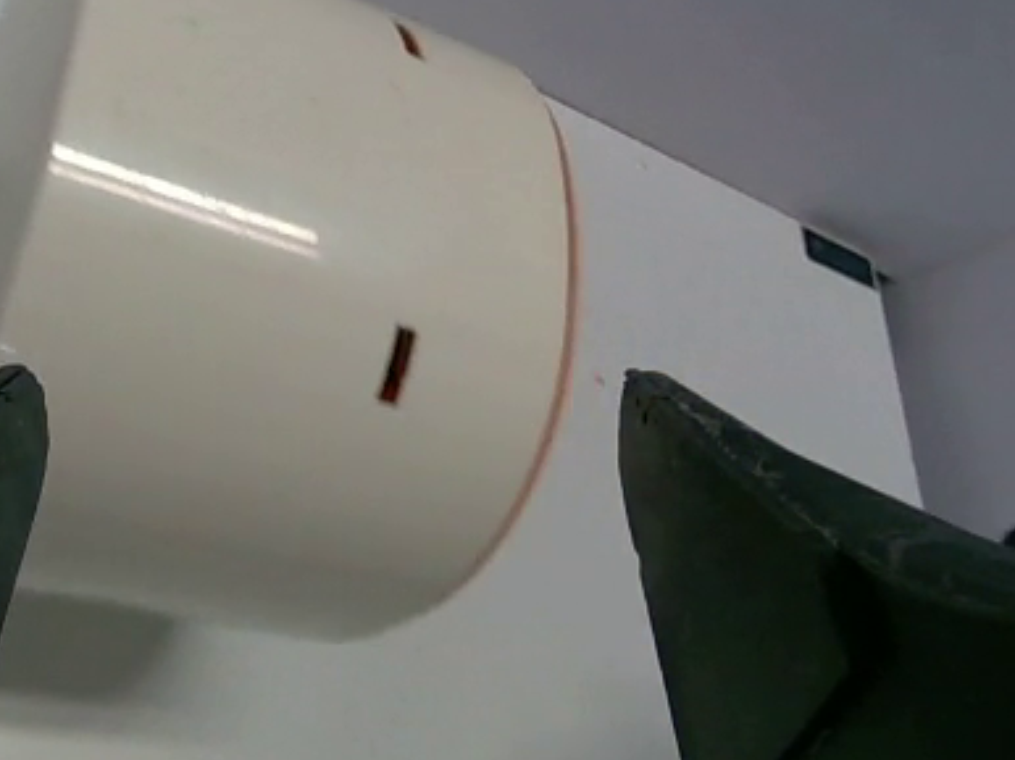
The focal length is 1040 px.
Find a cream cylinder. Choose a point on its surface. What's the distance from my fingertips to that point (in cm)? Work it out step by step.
Where the fingertips would meet: at (326, 392), depth ≈ 14.9 cm
Cream cylinder: at (259, 214), depth ≈ 27.2 cm
Ahead = object depth − fingertip depth = 27.2 − 14.9 = 12.3 cm
Right of the fingertips ≈ -2.2 cm
Down from the fingertips ≈ -3.3 cm
Distance = √(ahead² + right² + down²) = √(12.3² + (-2.2)² + (-3.3)²) = 12.9 cm
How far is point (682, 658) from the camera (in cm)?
11.9
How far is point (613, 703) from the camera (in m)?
0.604
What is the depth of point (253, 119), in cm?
28.0
